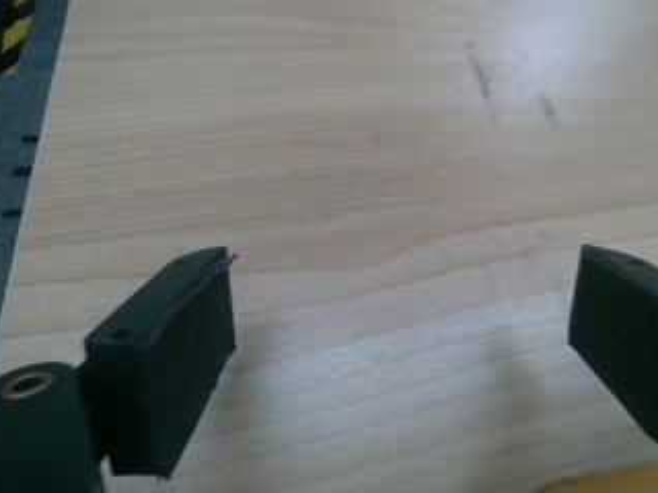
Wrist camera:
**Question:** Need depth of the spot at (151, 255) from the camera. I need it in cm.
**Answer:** About 12.6 cm

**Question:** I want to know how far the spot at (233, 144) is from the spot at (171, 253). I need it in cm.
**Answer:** About 4.2 cm

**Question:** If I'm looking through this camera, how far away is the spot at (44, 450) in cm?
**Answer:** About 5.1 cm

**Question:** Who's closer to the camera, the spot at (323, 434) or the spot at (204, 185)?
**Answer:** The spot at (323, 434)

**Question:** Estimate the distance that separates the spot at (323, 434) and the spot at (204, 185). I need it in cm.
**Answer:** About 7.9 cm

